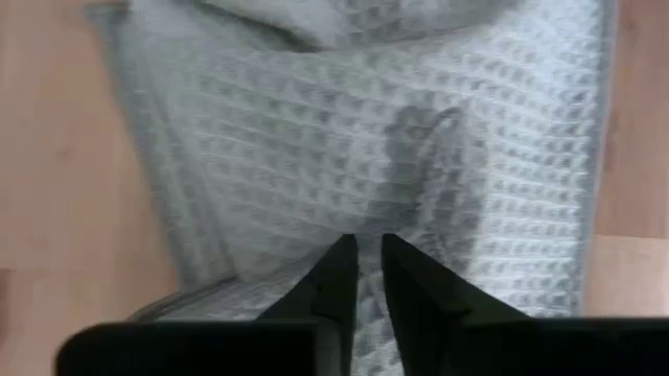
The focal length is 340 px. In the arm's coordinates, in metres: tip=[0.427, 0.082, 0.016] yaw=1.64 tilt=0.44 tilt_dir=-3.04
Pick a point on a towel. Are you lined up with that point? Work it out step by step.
Towel: at (366, 214)
Where the gripper would land: (364, 241)
Error right in the picture ≈ 0.000 m
Error up in the picture ≈ 0.010 m
Picture right, in the arm's axes = (cos(yaw), sin(yaw)) = (cos(1.64), sin(1.64)) = (-0.069, 0.998)
Picture up, in the arm's axes = (-sin(yaw), cos(yaw)) = (-0.998, -0.069)
Move = error right × picture right + error up × picture up = 0.000 × (-0.069, 0.998) + 0.010 × (-0.998, -0.069) = (-0.010, -0.001) m
Target = tip + move = (0.427, 0.082) + (-0.010, -0.001) = (0.417, 0.081) m
Length of the move = √((-0.010)² + (-0.001)²) = 0.010 m
Lined up (within 0.02 m)? 0.010 < 0.02, so yes
